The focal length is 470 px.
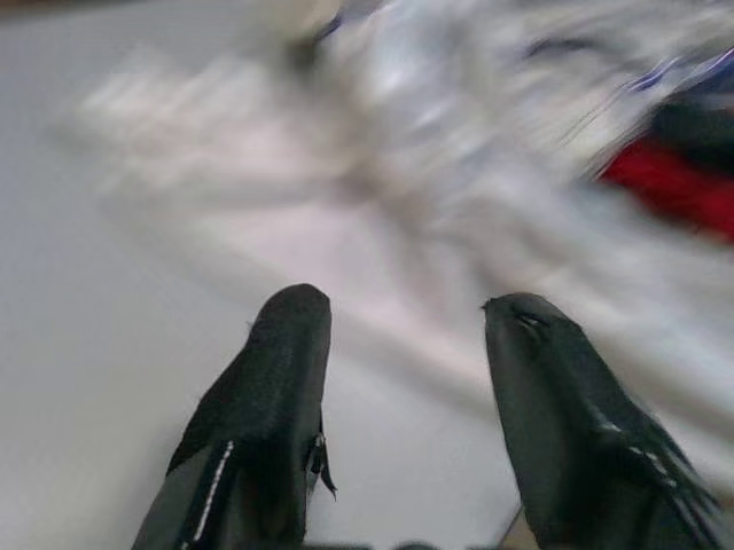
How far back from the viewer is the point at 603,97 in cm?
36.7

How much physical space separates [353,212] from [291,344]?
0.237 m

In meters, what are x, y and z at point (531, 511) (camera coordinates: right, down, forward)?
(0.027, 0.039, 0.077)

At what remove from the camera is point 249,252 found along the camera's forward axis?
26.9cm

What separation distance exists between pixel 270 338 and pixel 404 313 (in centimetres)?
17.2

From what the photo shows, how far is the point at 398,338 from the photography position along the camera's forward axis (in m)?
0.229

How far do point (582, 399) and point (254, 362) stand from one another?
0.152 feet

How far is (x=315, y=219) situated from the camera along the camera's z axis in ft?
0.975

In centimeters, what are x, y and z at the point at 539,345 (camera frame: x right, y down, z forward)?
(2.7, 1.1, 7.3)

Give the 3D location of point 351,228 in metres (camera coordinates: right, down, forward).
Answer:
(-0.012, -0.029, 0.293)

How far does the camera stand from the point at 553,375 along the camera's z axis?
68mm

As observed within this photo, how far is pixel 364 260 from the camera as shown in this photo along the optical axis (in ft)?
0.895

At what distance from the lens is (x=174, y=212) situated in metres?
0.289

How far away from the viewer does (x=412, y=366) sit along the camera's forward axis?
0.215m

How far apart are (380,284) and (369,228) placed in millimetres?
49

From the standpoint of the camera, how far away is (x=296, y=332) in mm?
76
